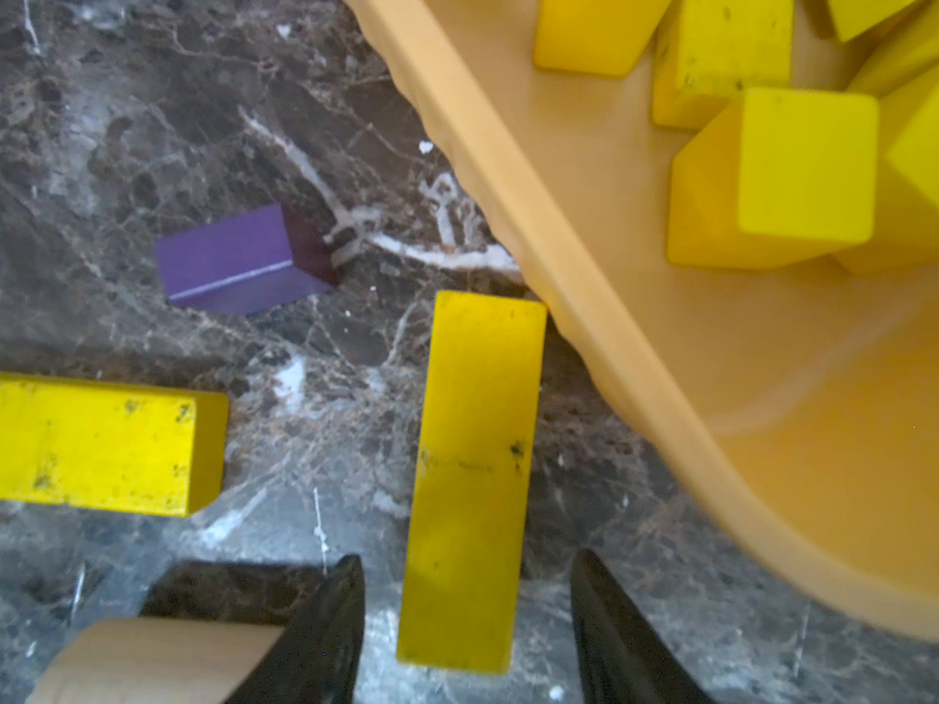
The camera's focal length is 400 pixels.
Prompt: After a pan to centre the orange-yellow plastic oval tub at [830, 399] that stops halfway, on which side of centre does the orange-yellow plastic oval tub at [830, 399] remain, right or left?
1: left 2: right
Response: 2

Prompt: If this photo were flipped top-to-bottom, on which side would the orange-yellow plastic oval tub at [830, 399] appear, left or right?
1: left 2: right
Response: 2

